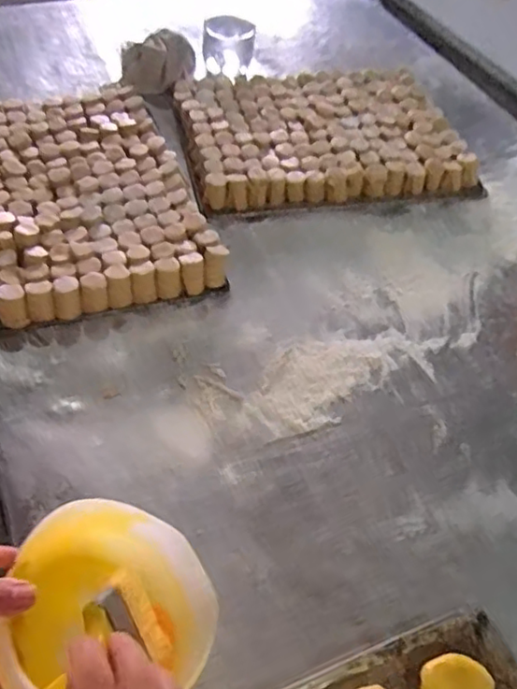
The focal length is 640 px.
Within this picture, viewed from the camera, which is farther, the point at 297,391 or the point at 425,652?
the point at 297,391

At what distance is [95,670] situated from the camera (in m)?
0.332

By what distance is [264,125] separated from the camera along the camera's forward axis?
1031mm

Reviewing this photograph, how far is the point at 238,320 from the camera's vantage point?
0.831m

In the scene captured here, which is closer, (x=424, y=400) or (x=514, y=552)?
(x=514, y=552)

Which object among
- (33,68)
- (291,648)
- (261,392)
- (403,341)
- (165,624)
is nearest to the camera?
(165,624)

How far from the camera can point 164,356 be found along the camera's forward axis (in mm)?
776

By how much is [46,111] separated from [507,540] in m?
0.874

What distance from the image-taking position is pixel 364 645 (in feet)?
1.967

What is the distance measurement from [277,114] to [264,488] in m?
0.644

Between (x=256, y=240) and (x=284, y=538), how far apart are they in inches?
17.24

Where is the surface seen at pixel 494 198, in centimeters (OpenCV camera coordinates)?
(35.4, -22.7, 103.2)

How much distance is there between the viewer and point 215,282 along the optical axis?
0.838 m

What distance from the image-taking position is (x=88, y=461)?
67.5 centimetres

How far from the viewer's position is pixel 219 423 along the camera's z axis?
2.395 ft

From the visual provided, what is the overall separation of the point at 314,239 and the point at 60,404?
1.444 feet

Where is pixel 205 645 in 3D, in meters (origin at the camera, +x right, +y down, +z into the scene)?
(-0.043, 0.226, 0.482)

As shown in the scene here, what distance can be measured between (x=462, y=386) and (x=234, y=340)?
0.926 feet

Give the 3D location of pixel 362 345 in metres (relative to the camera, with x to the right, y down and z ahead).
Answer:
(0.124, 0.000, 0.827)

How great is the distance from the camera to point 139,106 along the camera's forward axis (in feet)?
3.408

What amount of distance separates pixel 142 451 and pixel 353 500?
0.232 metres

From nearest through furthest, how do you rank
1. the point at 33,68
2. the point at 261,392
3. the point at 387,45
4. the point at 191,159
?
the point at 261,392, the point at 191,159, the point at 33,68, the point at 387,45

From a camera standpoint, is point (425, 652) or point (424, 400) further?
point (424, 400)
